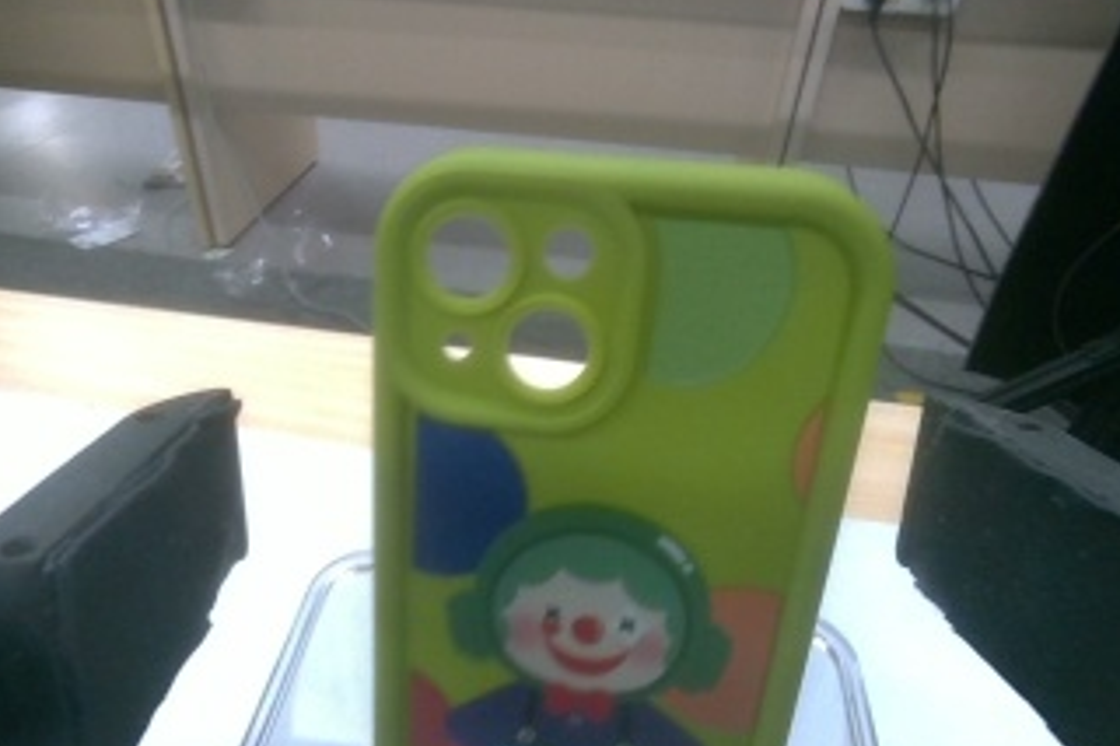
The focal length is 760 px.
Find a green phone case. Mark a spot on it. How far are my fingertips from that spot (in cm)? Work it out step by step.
Where the fingertips would meet: at (560, 416), depth ≈ 11.2 cm
Green phone case: at (624, 478), depth ≈ 12.2 cm
Ahead = object depth - fingertip depth = 12.2 - 11.2 = 1.0 cm
Right of the fingertips ≈ 1.1 cm
Down from the fingertips ≈ 1.0 cm
Straight-line distance = sqrt(ahead^2 + right^2 + down^2) = sqrt(1.0^2 + 1.1^2 + 1.0^2) = 1.8 cm
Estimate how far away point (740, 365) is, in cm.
11.4
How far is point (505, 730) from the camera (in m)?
0.14
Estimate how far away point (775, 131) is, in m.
1.39
